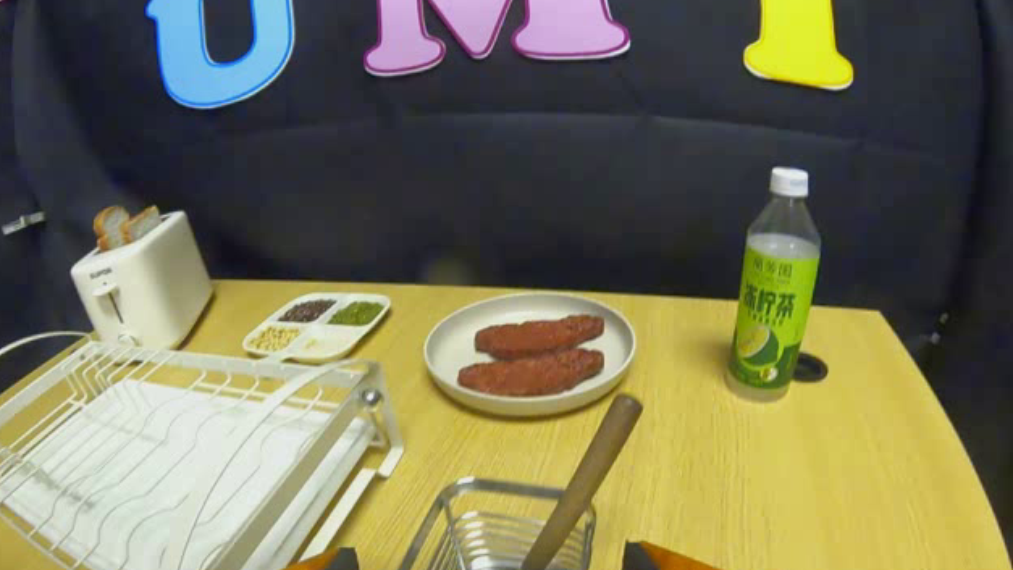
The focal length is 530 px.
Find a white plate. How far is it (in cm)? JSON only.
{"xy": [540, 304], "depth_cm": 56.8}
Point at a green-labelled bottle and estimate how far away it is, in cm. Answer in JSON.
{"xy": [777, 285], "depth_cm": 35.4}
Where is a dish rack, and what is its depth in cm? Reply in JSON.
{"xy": [167, 462], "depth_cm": 40.3}
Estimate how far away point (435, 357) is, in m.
0.503
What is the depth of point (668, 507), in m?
0.328
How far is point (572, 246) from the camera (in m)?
0.702
